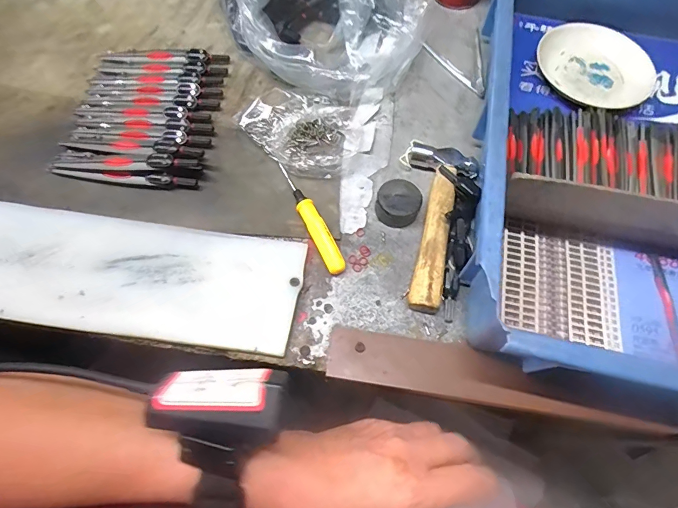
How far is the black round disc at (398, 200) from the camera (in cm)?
36.0
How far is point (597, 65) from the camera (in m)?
0.43
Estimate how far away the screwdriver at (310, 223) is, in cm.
35.1
